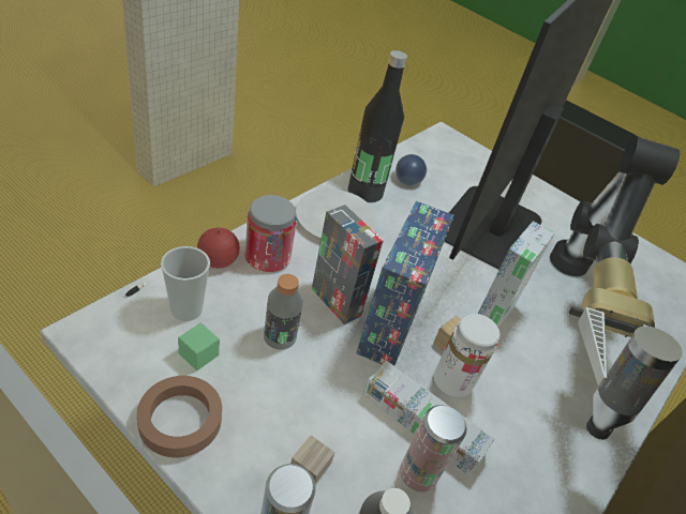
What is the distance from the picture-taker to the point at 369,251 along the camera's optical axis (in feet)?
2.82

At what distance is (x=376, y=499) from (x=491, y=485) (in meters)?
0.23

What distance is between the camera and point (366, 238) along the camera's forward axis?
2.828ft

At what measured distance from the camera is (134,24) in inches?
69.32

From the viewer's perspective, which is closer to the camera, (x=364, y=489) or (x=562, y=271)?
(x=364, y=489)

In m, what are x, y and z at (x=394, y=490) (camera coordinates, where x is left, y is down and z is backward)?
(-0.055, 0.250, -0.632)

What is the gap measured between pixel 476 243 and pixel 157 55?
4.020 ft

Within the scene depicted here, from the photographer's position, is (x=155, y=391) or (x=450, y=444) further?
(x=155, y=391)

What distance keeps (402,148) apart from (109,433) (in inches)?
38.96

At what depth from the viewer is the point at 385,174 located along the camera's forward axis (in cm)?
117.0

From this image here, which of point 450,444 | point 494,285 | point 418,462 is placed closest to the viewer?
point 450,444

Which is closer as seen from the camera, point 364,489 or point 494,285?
point 364,489

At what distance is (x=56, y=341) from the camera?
853 millimetres

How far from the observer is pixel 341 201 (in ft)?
3.88

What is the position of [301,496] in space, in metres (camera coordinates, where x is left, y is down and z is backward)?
(0.043, 0.248, -0.614)

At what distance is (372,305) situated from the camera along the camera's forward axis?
2.776 ft

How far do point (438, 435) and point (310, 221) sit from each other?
0.54m

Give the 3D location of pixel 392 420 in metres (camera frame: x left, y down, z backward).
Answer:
(-0.072, 0.235, -0.852)

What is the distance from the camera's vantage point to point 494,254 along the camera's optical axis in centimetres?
114.2

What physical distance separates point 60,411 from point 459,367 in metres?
1.09

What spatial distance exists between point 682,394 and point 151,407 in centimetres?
170.8

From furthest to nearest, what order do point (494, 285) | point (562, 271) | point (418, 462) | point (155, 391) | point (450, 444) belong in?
1. point (562, 271)
2. point (494, 285)
3. point (155, 391)
4. point (418, 462)
5. point (450, 444)

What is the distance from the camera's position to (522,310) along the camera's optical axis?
3.474 feet
